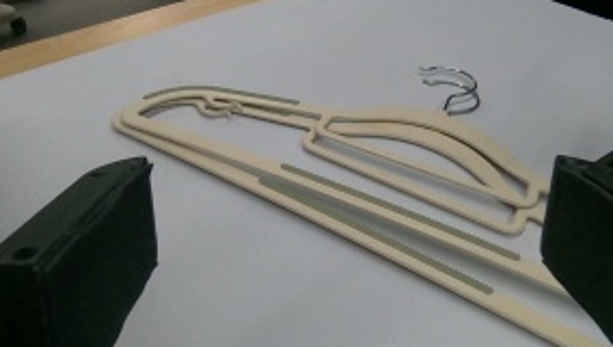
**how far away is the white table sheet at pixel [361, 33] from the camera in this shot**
That's 47.1 centimetres.

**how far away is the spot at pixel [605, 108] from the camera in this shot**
That's 38.8 centimetres.

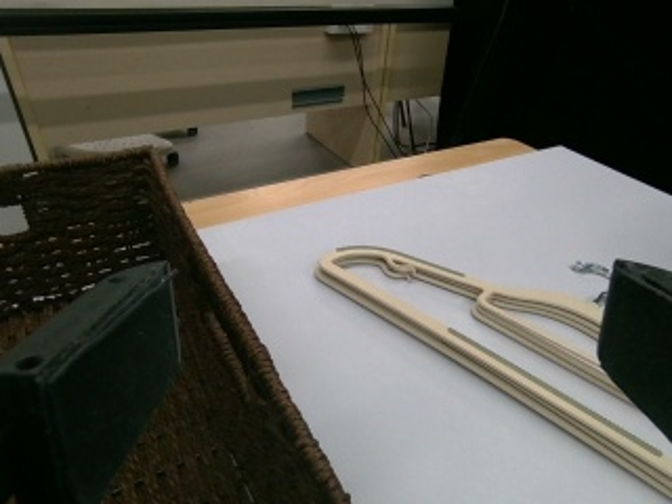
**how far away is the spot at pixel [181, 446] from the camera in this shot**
That's 27.1 centimetres.

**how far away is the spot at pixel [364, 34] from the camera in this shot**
That's 158.0 centimetres.

